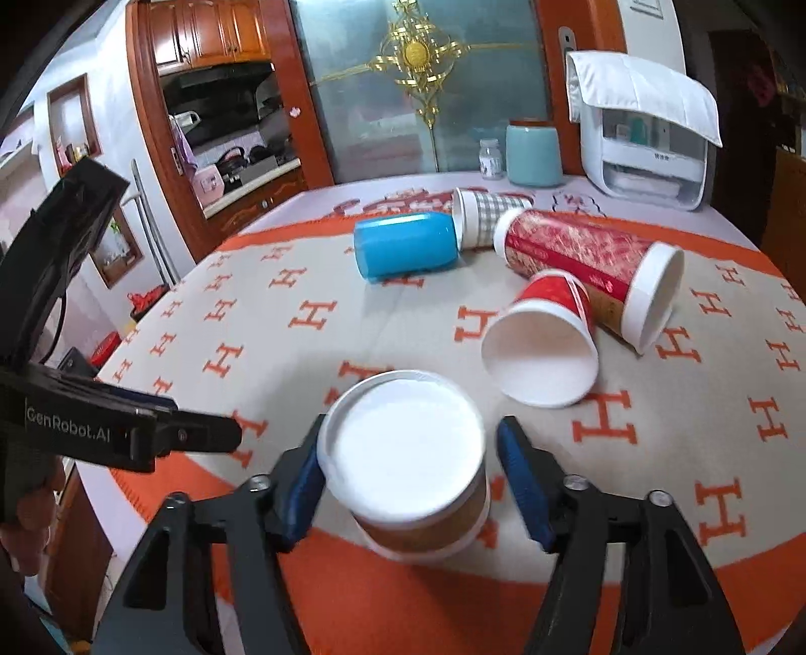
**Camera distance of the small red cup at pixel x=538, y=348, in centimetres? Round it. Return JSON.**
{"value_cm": 18}

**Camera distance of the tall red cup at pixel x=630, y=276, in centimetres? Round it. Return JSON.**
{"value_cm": 17}

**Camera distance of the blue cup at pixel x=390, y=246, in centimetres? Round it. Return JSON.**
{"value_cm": 30}

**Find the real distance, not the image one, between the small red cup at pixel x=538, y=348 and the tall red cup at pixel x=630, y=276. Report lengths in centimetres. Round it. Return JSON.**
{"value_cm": 9}

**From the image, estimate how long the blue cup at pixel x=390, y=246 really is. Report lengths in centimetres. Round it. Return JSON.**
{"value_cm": 10}

